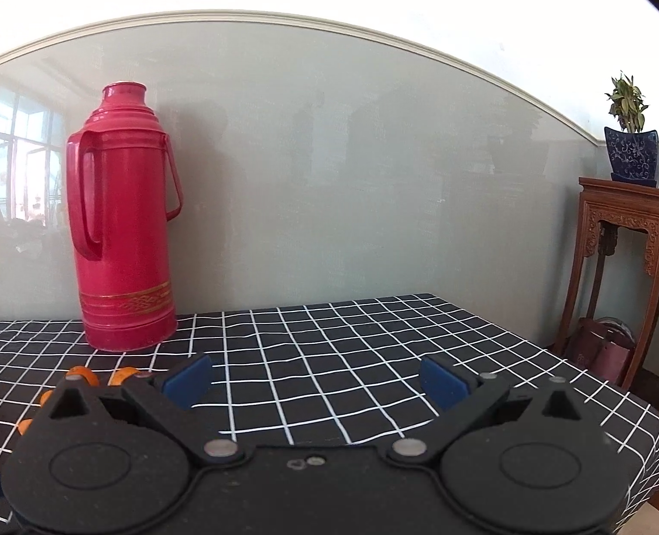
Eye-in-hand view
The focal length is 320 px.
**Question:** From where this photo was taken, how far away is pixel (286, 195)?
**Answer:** 0.522 m

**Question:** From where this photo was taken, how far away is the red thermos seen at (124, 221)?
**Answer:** 0.319 m

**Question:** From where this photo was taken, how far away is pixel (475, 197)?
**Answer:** 0.665 m

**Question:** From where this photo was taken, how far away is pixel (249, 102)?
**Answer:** 0.471 m

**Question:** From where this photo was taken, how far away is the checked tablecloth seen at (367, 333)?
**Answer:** 0.444 m

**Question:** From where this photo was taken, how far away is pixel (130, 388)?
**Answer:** 0.071 m

